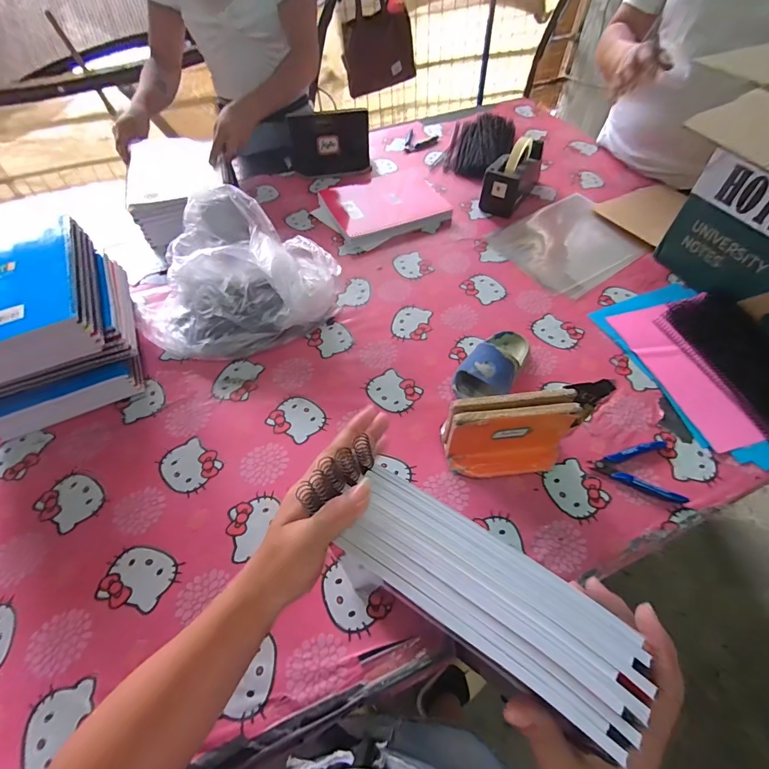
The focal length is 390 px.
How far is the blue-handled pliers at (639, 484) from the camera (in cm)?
53.8
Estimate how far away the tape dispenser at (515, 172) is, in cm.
89.7
